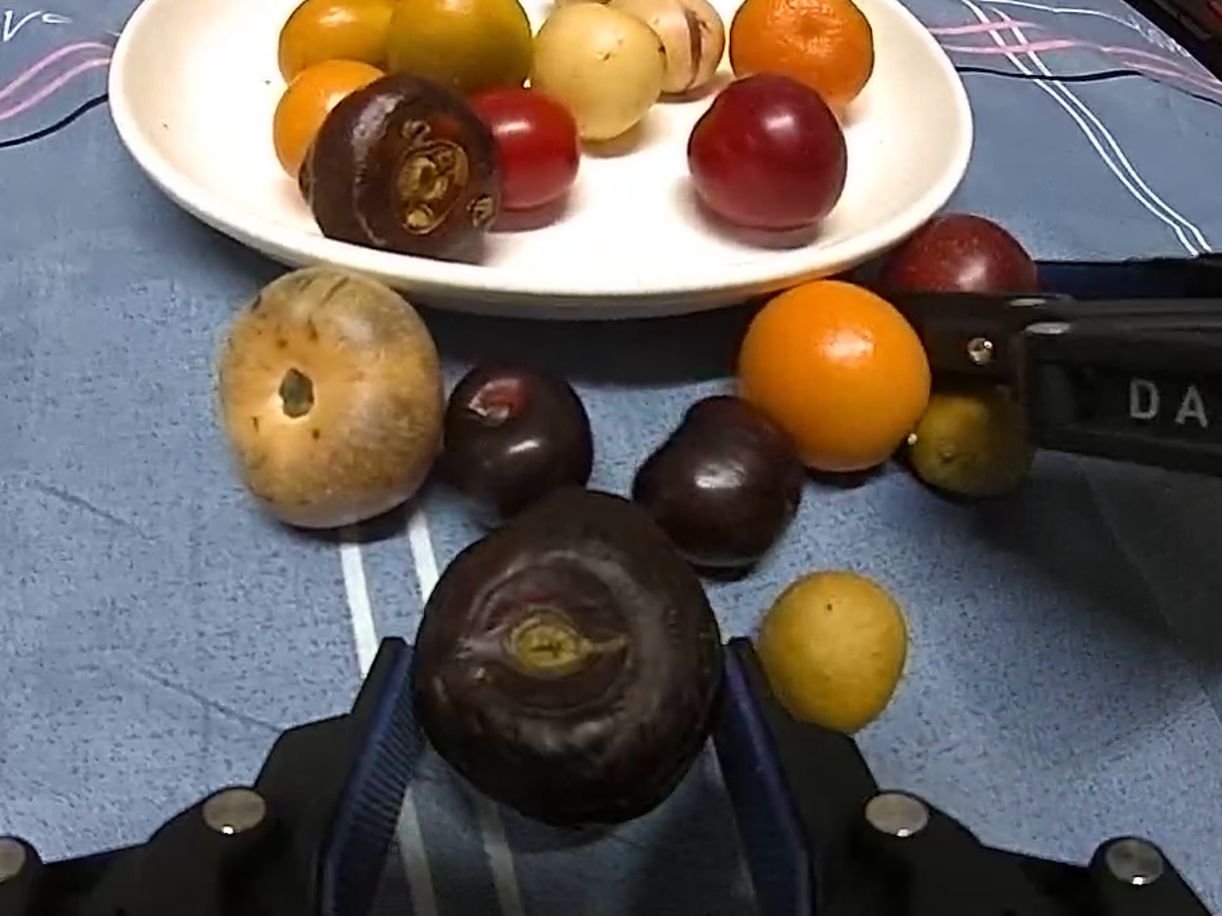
Which direction, left or right, would you tug the white plate at <193, 87> to get it farther from the middle of the image? Answer in JSON. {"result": "left"}
If someone named the wrong side of the dark purple fruit at <565, 651> for the smaller yellow fruit at <833, 633> from the camera's view, which side would a correction say: right or left? Answer in JSON. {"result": "right"}
An instruction says 'move ___ from the tan round fruit at <327, 366> to reach the smaller yellow fruit at <833, 633>' in the camera's view. Which word would make it wrong, left or right? Answer in JSON. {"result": "left"}
Would turning the camera left swing it away from or toward the tan round fruit at <327, 366>? Answer in JSON. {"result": "toward"}
